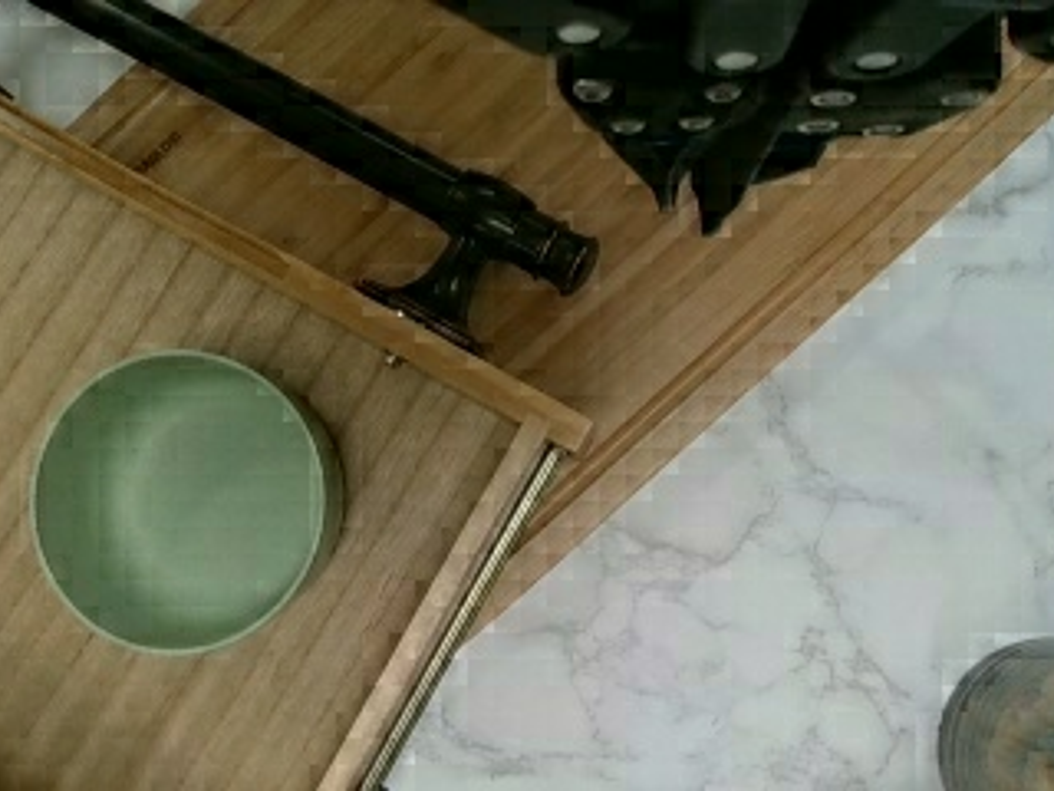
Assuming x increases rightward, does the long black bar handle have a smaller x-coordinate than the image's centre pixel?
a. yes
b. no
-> a
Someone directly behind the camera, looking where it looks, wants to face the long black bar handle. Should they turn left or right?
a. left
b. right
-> a
